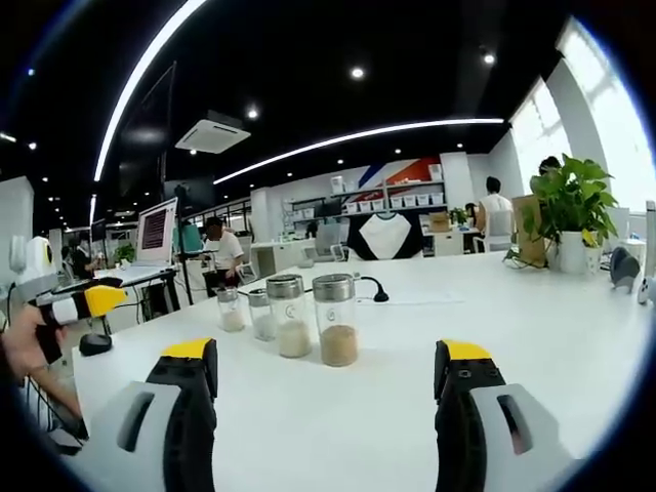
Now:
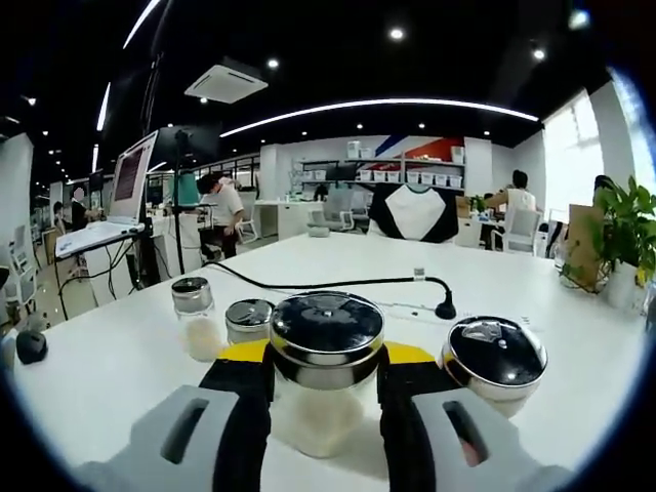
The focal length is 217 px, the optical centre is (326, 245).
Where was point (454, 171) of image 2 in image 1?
[435, 189]
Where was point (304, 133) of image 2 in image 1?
[290, 174]
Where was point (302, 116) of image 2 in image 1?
[286, 158]
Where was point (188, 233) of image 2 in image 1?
[194, 277]
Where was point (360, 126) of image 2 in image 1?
[341, 161]
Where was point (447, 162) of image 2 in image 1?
[426, 181]
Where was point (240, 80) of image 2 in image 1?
[225, 132]
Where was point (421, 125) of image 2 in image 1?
[397, 150]
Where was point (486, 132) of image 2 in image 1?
[459, 145]
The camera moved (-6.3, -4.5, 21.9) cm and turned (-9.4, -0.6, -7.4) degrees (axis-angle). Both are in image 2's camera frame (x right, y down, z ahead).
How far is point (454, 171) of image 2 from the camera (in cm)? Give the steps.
Match in image 1: (435, 189)
Lens distortion: too large to triangulate
Estimated depth ~ 390.2 cm
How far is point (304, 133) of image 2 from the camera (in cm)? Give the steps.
Match in image 1: (290, 174)
Lens distortion: too large to triangulate
Estimated depth ~ 528.0 cm
